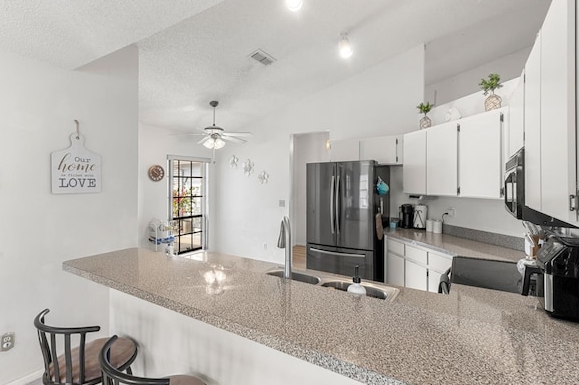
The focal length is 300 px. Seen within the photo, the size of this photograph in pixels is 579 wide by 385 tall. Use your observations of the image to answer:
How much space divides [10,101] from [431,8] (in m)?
3.71

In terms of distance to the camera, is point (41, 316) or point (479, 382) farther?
point (41, 316)

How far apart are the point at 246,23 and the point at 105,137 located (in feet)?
5.42

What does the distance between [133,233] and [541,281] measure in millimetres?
2869

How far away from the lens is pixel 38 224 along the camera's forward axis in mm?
2164

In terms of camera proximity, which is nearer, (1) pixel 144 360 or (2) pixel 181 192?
(1) pixel 144 360

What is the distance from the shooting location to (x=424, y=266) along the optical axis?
2.93m

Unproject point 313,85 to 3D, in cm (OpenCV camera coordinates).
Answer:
(38, -169, 465)

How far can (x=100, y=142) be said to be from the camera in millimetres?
2488

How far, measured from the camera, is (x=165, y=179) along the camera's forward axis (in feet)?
17.5

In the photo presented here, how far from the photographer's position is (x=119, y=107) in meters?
2.60

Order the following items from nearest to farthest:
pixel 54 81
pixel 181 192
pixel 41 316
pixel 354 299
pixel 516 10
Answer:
pixel 354 299 < pixel 41 316 < pixel 54 81 < pixel 516 10 < pixel 181 192

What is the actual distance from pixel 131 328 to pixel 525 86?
2.27m

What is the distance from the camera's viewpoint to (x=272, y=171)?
18.2 ft

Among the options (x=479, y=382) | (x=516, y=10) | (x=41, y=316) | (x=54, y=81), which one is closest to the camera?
(x=479, y=382)

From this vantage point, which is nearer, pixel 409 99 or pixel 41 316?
pixel 41 316

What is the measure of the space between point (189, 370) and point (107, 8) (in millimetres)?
1921

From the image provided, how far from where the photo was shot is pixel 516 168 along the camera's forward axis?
137 cm

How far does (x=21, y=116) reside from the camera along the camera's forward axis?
206 centimetres

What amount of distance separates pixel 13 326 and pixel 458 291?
9.26 feet

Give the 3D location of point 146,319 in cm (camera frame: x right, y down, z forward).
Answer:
(-72, 64, 152)

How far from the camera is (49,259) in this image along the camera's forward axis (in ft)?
7.30

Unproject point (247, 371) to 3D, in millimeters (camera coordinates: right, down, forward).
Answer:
(-157, 670, 1131)
